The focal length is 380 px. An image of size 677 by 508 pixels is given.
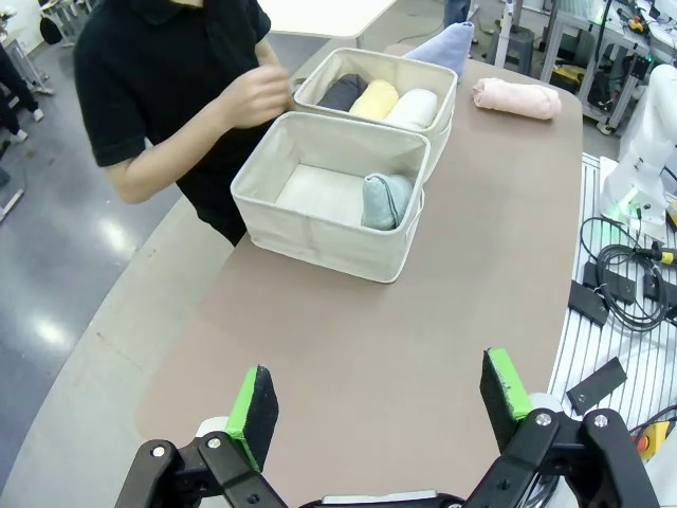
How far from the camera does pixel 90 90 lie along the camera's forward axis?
509 millimetres

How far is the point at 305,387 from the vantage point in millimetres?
559

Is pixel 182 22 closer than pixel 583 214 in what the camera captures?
Yes

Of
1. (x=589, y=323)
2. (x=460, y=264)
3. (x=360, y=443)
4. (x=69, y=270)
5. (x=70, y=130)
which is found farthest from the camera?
(x=70, y=130)

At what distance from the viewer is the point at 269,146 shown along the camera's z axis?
660 mm

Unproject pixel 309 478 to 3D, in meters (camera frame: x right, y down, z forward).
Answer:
(-0.038, 0.317, 0.488)

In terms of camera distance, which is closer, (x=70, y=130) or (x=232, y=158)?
(x=232, y=158)

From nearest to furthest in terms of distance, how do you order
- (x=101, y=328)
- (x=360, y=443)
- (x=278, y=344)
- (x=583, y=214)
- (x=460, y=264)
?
1. (x=360, y=443)
2. (x=278, y=344)
3. (x=460, y=264)
4. (x=583, y=214)
5. (x=101, y=328)

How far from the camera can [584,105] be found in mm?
1960

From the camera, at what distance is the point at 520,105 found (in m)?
0.78

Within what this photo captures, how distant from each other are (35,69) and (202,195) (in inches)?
157.27

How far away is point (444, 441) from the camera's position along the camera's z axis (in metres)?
0.50

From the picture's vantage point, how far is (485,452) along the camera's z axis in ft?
1.58

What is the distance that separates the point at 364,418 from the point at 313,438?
0.08 metres

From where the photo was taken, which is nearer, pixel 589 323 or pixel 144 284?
pixel 589 323

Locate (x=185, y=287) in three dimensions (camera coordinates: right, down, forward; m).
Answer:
(-0.689, 0.136, 1.664)

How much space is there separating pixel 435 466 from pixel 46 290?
85.48 inches

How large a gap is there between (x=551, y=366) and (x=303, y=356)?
402mm

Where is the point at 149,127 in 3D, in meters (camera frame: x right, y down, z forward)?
(-0.344, -0.240, 0.624)

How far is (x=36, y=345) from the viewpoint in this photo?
1.55 meters

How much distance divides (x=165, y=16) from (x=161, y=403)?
640 mm

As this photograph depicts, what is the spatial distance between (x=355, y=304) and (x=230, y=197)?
16.91 inches

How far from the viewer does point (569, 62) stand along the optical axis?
2118 mm
